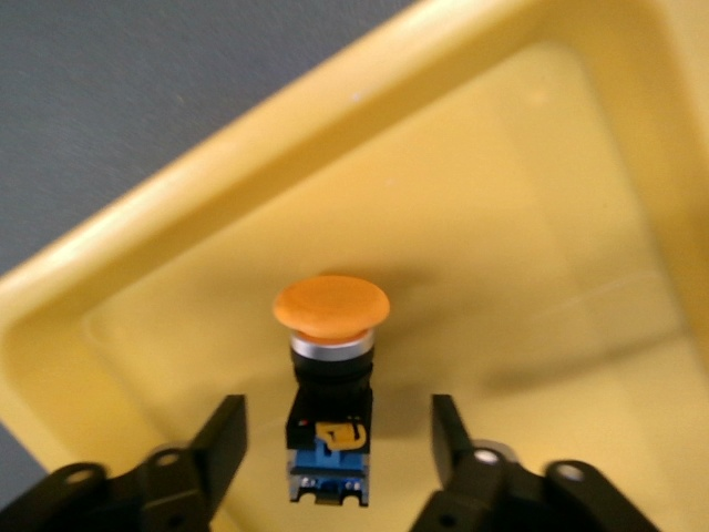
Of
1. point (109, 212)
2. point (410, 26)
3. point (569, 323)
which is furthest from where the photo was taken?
point (569, 323)

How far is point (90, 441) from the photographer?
169 millimetres

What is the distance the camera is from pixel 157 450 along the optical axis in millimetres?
115

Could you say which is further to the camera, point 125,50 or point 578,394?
point 578,394

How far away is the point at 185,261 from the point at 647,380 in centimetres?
18.7

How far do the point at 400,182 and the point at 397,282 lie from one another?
1.47 inches

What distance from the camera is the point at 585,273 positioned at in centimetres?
15.7

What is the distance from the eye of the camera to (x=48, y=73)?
148 millimetres

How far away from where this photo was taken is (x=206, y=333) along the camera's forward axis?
0.573 ft

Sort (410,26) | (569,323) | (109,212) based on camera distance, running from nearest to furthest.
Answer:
(410,26), (109,212), (569,323)

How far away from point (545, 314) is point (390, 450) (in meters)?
0.087

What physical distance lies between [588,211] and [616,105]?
1.37 inches

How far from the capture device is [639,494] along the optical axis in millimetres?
184

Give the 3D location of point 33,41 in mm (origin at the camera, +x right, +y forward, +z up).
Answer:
(-111, 146, 77)

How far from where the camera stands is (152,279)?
0.169 m

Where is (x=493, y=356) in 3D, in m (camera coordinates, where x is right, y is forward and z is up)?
(0.054, 0.169, -0.035)

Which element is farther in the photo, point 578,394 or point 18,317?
point 578,394

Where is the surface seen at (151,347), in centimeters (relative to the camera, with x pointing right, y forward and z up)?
(-8.6, 17.8, -3.3)

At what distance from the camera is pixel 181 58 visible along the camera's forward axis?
14.4 cm

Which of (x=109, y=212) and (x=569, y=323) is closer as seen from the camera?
(x=109, y=212)

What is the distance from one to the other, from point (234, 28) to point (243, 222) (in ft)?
0.213

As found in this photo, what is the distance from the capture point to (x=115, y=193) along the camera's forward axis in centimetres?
16.0

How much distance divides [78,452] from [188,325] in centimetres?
6.3
